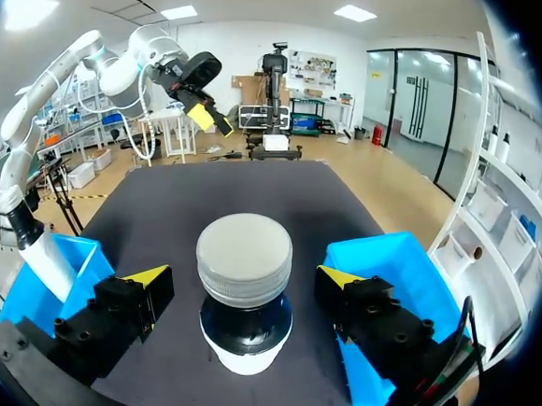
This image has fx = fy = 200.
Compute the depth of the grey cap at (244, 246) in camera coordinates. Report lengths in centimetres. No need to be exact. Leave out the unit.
8
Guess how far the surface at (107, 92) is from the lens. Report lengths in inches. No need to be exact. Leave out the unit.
11
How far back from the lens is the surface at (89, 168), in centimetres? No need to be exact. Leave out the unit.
180
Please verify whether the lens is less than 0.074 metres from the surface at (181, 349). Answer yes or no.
No
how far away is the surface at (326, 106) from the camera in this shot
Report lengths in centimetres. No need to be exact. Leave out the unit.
395
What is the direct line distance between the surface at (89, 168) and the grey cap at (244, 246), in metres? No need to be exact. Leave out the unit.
3.02
